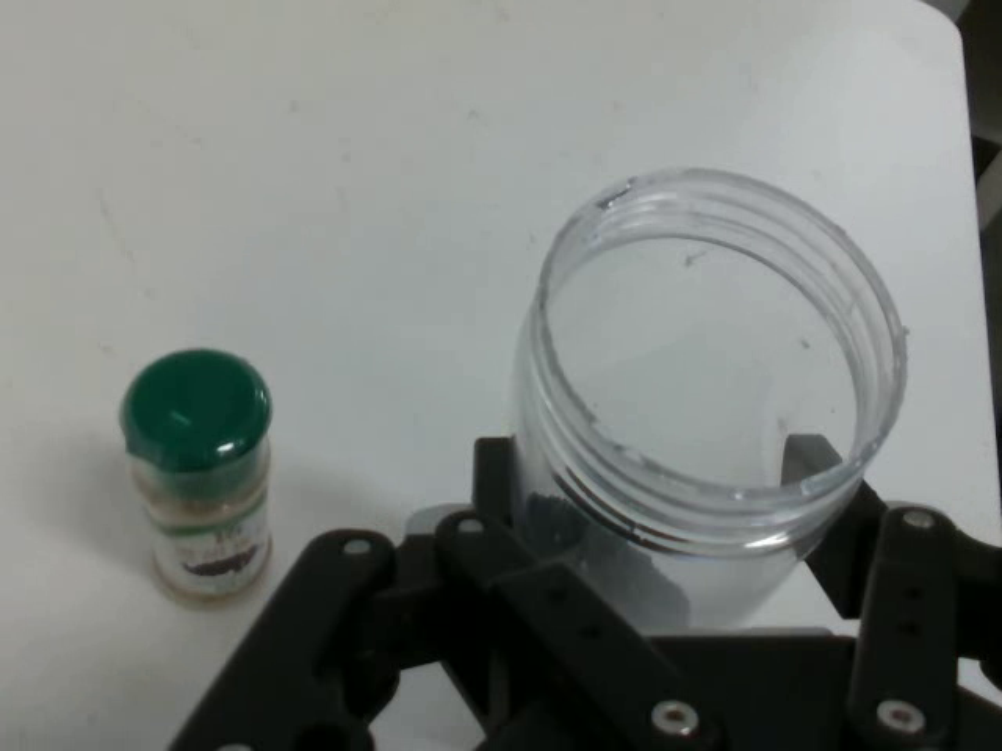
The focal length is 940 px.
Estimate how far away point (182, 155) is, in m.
0.43
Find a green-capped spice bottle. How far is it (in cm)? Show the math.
Position in the image: (199, 476)
Endpoints: (130, 473), (268, 473)
Size in the image = 268 - 130 = 138 px
True size: about 3.6 cm
Distance = focal length * true size / size in the image = 940 * 3.6 / 138 = 24.5 cm
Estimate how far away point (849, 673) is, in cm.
11.2
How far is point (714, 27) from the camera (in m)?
0.55
